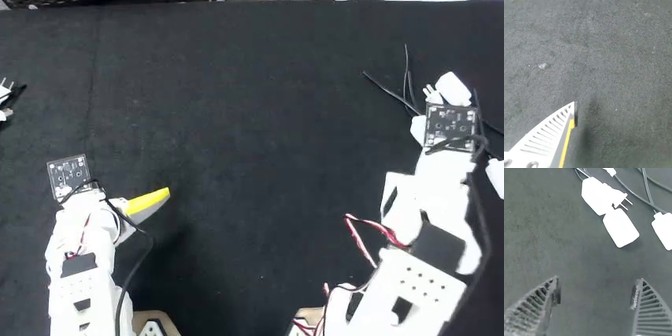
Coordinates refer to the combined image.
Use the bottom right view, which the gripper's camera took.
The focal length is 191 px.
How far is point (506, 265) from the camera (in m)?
0.239
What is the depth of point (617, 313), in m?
0.251
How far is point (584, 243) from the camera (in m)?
0.264
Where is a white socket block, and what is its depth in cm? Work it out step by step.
Pixel: (621, 227)
Opposite edges: (609, 211), (630, 243)
Span in pixels = sqrt((630 - 609)^2 + (243 - 211)^2) = 38 px
True span ≈ 5.4 cm
Depth = focal length * true span / span in pixels = 191 * 5.4 / 38 = 27.1 cm
